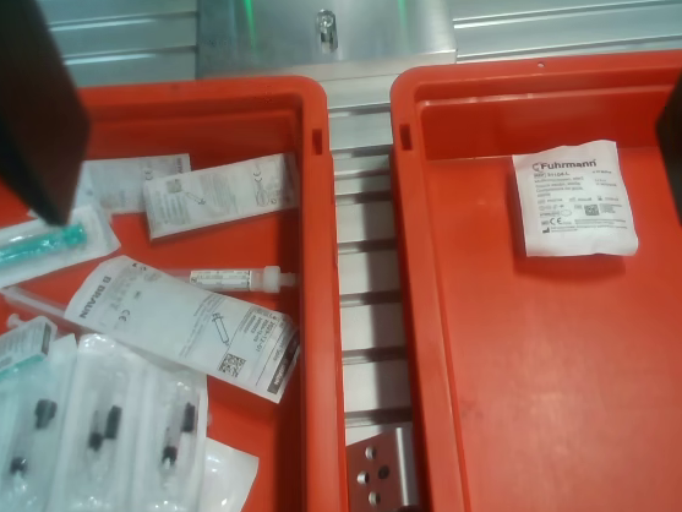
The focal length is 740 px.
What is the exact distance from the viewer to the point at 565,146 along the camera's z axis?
511 mm

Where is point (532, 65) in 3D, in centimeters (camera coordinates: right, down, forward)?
(12.3, -12.3, 48.0)

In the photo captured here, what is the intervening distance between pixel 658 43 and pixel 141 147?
1.321 feet

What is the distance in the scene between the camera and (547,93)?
48.8 centimetres

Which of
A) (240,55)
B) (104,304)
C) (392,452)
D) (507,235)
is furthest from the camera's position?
(240,55)

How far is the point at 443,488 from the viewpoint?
35.8 cm

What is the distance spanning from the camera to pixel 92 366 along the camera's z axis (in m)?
0.444

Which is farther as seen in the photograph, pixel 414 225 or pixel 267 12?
pixel 267 12

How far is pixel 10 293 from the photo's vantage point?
0.501 meters

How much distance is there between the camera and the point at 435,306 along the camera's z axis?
1.323 ft

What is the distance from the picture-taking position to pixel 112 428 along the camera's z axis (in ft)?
1.344

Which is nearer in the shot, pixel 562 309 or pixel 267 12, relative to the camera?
pixel 562 309

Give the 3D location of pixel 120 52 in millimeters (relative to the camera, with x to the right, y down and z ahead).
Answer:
(-179, -166, 609)

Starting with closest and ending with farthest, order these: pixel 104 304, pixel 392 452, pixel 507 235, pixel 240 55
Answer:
pixel 392 452 → pixel 104 304 → pixel 507 235 → pixel 240 55

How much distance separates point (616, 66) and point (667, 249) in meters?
0.125

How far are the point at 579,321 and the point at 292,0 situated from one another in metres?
0.349

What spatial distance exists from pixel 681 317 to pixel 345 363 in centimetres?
21.3

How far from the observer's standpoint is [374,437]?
1.382ft

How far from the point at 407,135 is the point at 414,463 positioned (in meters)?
0.198

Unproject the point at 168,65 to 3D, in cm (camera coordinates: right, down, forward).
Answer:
(-13.9, -15.3, 60.1)

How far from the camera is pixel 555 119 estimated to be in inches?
19.87

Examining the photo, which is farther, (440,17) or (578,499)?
(440,17)

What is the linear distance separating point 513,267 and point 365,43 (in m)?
0.223
